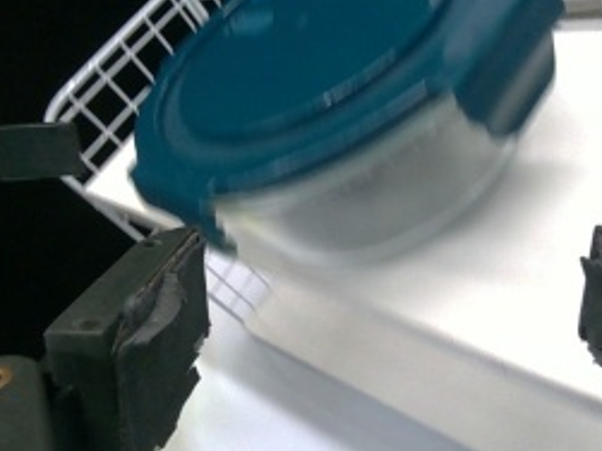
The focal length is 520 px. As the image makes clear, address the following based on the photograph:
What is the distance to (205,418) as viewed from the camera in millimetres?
457

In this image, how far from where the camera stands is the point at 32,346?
4.302ft

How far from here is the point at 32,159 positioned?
24.1 centimetres

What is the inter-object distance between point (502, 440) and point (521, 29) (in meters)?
0.27

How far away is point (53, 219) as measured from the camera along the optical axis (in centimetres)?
124.6

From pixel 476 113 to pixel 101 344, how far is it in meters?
0.10

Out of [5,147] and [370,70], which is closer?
[370,70]

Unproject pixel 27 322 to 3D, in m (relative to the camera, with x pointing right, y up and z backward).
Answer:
(-0.638, -0.229, -1.285)

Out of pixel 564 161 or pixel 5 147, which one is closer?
pixel 564 161

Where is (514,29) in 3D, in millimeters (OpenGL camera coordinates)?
(55, 51, -130)

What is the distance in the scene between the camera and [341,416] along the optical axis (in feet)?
1.28

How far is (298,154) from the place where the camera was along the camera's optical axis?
142 mm

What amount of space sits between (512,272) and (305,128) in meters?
0.08

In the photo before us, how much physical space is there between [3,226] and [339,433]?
41.41 inches

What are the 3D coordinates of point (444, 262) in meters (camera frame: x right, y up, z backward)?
(0.052, -0.013, -0.183)

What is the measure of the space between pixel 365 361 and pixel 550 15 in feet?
1.01

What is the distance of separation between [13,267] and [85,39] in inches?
20.90

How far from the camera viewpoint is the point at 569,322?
14.9cm

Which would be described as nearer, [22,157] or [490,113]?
[490,113]

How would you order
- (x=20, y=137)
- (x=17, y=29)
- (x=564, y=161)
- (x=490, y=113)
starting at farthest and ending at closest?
(x=17, y=29), (x=20, y=137), (x=564, y=161), (x=490, y=113)

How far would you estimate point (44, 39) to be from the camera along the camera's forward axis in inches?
44.47

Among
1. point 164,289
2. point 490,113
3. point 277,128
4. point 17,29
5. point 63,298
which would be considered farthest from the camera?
point 63,298

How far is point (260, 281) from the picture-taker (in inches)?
20.69
